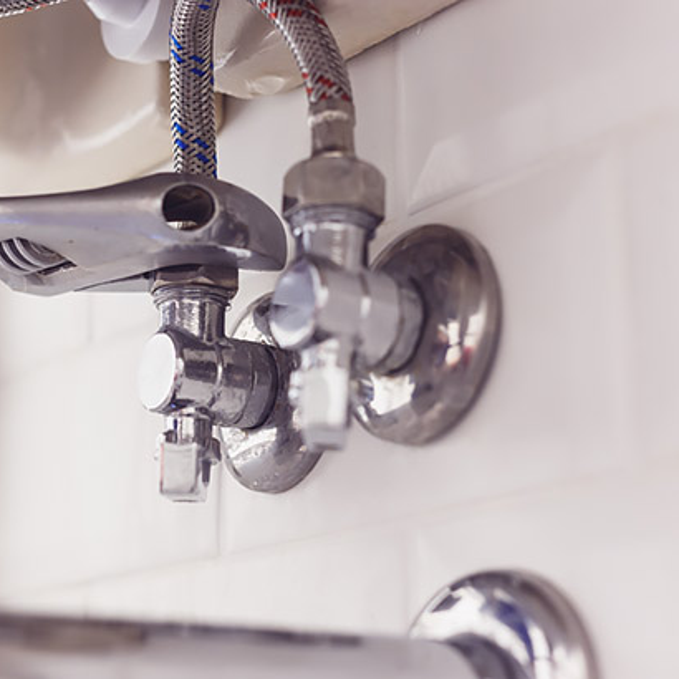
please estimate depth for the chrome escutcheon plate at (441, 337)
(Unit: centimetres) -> 49.0 centimetres
